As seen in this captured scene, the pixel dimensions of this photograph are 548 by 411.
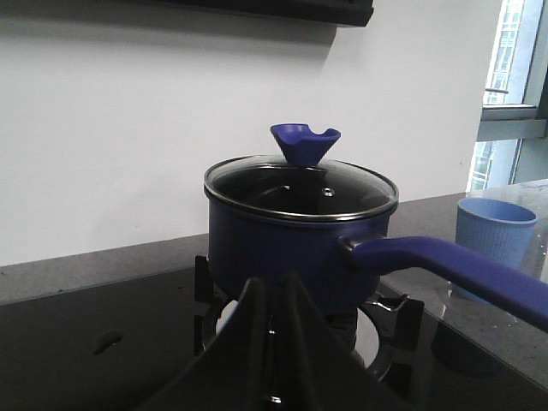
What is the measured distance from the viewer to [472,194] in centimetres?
89.5

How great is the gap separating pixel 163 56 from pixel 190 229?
0.243 metres

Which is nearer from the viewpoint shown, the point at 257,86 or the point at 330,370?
the point at 330,370

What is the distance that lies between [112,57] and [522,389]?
1.748 ft

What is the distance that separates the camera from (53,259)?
1.734 ft

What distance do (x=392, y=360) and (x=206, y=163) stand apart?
349mm

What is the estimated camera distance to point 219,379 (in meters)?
0.061

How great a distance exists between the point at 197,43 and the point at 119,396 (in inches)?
15.88

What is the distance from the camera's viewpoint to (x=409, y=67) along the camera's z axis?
2.380 feet

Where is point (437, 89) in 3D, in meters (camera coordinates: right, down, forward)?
(0.297, -0.181, 0.775)

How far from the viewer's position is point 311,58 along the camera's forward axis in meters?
0.626

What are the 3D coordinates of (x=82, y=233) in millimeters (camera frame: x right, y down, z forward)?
(-245, 57, 542)

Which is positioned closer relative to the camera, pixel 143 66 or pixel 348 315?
pixel 348 315

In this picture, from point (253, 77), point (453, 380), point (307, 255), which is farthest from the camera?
point (253, 77)

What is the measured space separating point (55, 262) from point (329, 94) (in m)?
0.450

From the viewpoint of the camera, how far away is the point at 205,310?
44.4cm

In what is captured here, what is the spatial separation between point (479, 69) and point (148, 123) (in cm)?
63.7

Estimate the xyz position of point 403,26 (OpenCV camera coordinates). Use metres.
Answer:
(0.210, -0.264, 0.691)

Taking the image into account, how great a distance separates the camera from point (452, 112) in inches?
32.14

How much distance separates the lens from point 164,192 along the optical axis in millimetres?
578

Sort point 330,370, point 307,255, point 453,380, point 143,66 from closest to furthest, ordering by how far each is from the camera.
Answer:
point 330,370 < point 307,255 < point 453,380 < point 143,66

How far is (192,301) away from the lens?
457mm
